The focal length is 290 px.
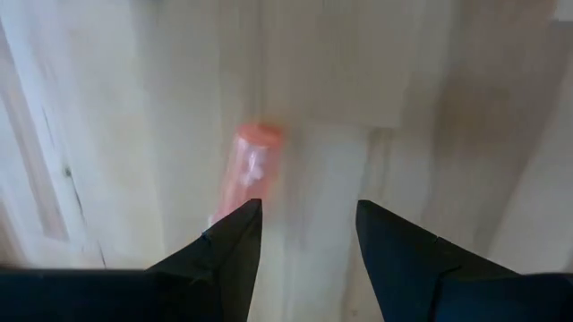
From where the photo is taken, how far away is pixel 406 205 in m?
0.139

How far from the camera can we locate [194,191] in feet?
0.547

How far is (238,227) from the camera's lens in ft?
0.258

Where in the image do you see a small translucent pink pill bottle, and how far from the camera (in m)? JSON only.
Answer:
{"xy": [251, 165], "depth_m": 0.150}

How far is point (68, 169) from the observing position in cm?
18.6

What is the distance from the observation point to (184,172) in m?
0.163

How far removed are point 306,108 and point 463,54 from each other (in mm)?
65

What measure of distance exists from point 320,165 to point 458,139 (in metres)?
0.061

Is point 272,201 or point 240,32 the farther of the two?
point 272,201

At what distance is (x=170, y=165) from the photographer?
16.4 centimetres

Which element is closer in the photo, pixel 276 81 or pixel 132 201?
pixel 276 81

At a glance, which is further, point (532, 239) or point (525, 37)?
point (532, 239)

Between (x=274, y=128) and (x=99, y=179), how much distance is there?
12.3 centimetres

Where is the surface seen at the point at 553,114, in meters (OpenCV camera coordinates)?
(0.102, -0.019, 0.110)

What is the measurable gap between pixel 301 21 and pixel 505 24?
7.5 cm

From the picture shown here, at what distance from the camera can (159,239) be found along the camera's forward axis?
7.42 inches

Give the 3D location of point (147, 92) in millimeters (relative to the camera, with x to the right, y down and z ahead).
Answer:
(-73, -37, 150)

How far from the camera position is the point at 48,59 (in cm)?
15.7
